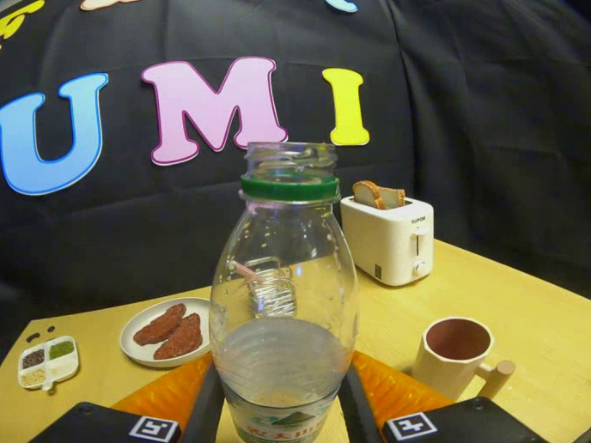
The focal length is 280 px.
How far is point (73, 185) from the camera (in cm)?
53.2
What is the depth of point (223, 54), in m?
0.621
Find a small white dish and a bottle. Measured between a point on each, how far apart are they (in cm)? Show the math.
Small white dish: at (138, 351), depth ≈ 41.4 cm
Bottle: at (283, 295), depth ≈ 9.0 cm
Difference across the image ≈ 33.5 cm
Depth difference = 41.4 - 9.0 = 32.4 cm
Distance = √(difference across the image² + depth difference²) = √(33.5² + 32.4²) = 46.6 cm
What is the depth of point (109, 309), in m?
0.587
